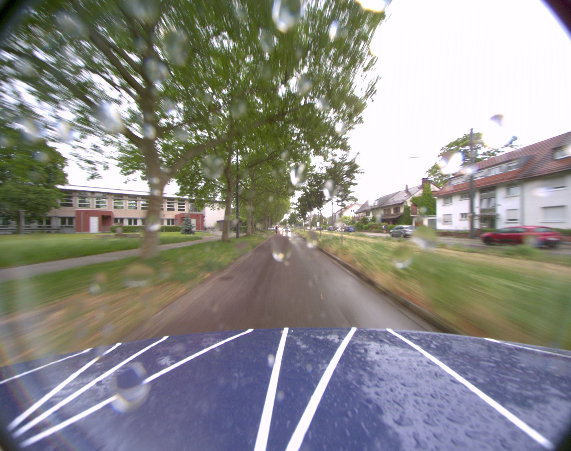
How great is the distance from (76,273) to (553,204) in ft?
110

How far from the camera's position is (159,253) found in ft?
24.4

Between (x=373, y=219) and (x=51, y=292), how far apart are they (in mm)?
51989

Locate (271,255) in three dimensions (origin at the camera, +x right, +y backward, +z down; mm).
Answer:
(-895, -11579, 1591)

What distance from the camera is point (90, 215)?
33.2m

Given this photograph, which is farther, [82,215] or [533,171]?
[82,215]

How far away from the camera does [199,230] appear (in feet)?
145

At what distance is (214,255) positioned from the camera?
10.3 m

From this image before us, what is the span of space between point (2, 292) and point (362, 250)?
12045mm

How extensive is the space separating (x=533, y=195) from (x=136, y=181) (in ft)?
121

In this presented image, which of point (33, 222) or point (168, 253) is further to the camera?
point (33, 222)

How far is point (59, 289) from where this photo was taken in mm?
4864

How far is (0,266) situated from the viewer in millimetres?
7021

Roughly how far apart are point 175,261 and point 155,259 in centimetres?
121

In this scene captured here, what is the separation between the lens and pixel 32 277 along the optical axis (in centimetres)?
592

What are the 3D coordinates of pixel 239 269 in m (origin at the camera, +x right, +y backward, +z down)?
(-1.91, -8.11, 1.67)

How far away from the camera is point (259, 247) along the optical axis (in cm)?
1581

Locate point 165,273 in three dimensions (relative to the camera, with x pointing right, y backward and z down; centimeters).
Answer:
(-396, -657, 150)

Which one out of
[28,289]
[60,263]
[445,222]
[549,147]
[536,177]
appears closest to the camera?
[28,289]

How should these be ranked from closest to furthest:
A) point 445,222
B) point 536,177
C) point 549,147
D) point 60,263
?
point 60,263 → point 536,177 → point 549,147 → point 445,222

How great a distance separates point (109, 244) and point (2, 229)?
3452cm

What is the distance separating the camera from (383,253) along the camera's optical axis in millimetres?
7805

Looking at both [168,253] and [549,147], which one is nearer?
[168,253]
